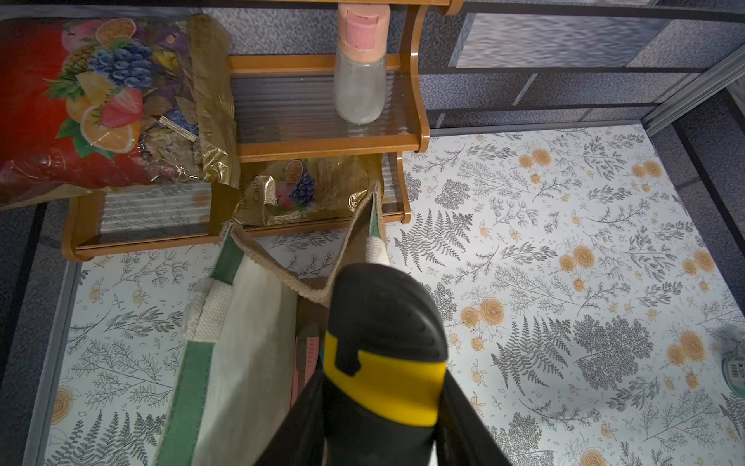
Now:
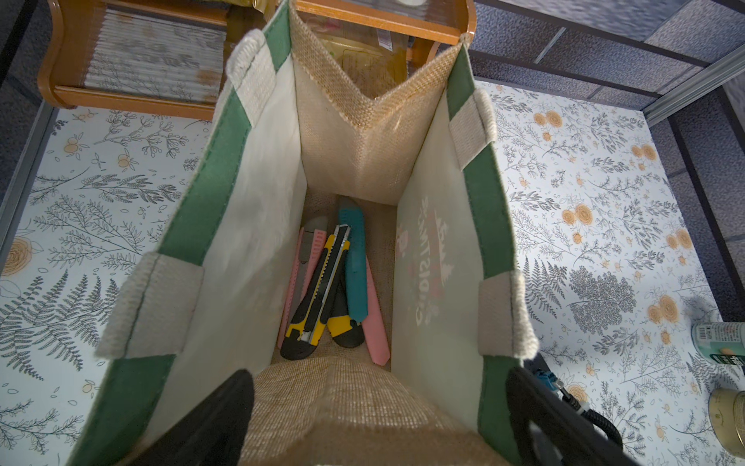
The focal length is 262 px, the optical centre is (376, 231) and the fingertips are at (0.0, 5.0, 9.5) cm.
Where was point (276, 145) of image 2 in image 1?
[249, 315]
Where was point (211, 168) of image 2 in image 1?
[178, 418]
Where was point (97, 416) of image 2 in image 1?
out of view
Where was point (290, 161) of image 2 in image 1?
[269, 307]
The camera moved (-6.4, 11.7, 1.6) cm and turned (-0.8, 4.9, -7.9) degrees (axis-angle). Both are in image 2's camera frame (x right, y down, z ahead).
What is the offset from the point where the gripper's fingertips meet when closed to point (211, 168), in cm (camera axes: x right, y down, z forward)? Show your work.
Match in image 1: (178, 418)
Lens distortion: small
Corrected for the turn = (178, 418) rotated by (0.8, -4.9, 7.9) degrees = (116, 394)
Parallax in y = 394 − 168 = 226 px
Pixels from centre = 394 − 231 = 163 px
Depth = (focal length × move down − pixels from centre × move ahead) ÷ parallax = (262 × 11.7 − 163 × 1.6) ÷ 226 = (3065.4 − 260.8) ÷ 226 = 2804.6 ÷ 226 = 12.4 cm
Right of the camera ≈ -7.8 cm
Down from the camera ≈ -2.8 cm
Offset = (right, down, depth) − fingertips = (-7.8, -2.8, 12.4) − (0.0, 5.0, 9.5) = (-7.8, -7.8, 2.9) cm
Would the fingertips close on that exact spot? no
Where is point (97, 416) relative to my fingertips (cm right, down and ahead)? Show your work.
Match in image 1: out of view, so can't triangulate
Depth by eye ≈ 9.1 cm
Right of the camera ≈ -9.7 cm
Down from the camera ≈ 6.0 cm
Offset = (right, down, depth) − fingertips = (-9.7, 6.0, 9.1) − (0.0, 5.0, 9.5) = (-9.7, 1.0, -0.4) cm
Would the fingertips close on that exact spot? no
